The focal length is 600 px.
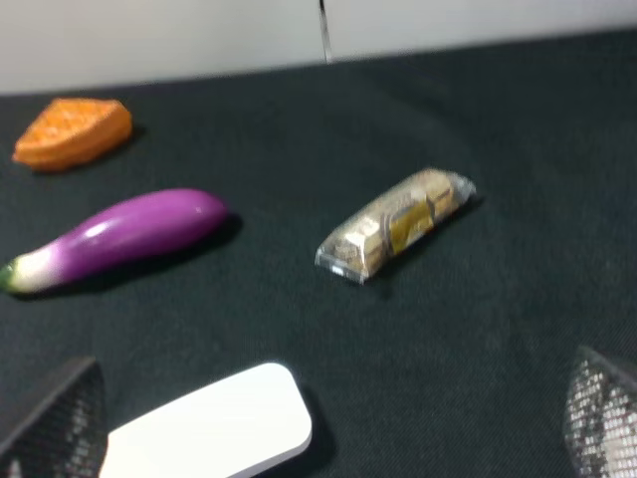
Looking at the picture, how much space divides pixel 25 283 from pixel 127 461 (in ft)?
0.62

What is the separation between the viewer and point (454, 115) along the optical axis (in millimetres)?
574

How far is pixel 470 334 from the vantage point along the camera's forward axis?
0.42 metres

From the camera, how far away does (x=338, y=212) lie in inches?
20.01

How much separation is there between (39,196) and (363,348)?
34.5 centimetres

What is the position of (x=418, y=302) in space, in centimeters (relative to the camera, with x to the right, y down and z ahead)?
(7.2, 4.5, 44.1)

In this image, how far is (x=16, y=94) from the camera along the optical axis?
0.70m

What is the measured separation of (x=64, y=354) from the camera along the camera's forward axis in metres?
0.45

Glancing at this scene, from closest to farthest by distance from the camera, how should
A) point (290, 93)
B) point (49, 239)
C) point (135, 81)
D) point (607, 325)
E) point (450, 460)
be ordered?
point (450, 460)
point (607, 325)
point (49, 239)
point (290, 93)
point (135, 81)

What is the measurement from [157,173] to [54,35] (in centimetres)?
22.8

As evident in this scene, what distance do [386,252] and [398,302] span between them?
1.52 inches

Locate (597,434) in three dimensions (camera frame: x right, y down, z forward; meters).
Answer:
(0.045, 0.032, 0.100)

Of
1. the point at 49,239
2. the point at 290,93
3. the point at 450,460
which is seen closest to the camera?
the point at 450,460

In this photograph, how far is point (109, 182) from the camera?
1.869 ft

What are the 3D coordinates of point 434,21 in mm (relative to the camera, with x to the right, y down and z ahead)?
(124, -238, 664)

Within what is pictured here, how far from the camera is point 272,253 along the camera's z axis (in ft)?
1.60

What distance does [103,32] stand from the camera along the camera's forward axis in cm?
66.0

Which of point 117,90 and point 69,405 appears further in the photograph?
point 117,90

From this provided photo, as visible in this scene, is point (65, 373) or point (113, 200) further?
point (113, 200)

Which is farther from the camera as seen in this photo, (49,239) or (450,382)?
(49,239)

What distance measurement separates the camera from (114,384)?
0.43 metres

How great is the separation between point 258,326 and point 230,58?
0.36m
